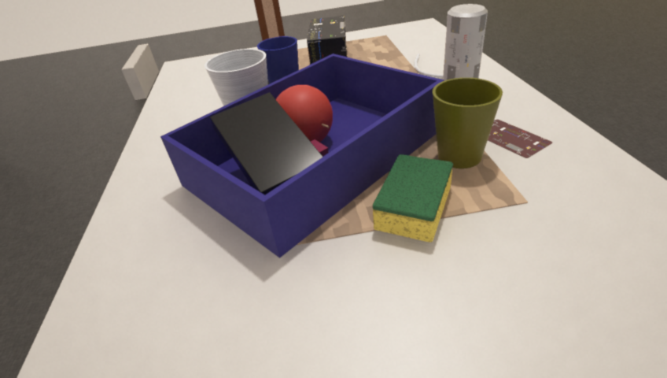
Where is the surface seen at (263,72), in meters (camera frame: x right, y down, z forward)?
(-0.103, -0.171, 0.575)

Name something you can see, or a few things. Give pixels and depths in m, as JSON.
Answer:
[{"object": "sponge", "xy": [413, 198], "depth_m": 0.393}, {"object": "box", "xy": [264, 142], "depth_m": 0.445}, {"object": "can", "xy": [464, 41], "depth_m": 0.547}, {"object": "card", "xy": [517, 139], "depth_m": 0.517}]

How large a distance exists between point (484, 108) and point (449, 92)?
0.233 feet

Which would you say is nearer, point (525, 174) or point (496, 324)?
point (496, 324)

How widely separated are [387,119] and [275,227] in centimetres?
17.8

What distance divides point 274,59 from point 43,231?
198.5 cm

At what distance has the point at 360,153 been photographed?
0.432 meters

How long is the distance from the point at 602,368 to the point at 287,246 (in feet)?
0.907

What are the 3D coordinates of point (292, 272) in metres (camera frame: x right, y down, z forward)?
(-0.039, 0.082, 0.382)

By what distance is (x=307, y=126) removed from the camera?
0.497 meters

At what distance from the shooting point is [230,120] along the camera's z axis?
463mm

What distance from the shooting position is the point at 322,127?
1.678 feet

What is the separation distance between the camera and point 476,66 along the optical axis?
57.3 centimetres

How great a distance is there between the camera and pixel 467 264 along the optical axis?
368 millimetres

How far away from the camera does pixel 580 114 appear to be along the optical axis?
2314 mm

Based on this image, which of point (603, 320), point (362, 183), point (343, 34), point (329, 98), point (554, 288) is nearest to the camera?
point (603, 320)

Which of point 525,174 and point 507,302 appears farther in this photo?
point 525,174

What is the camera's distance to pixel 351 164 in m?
0.426
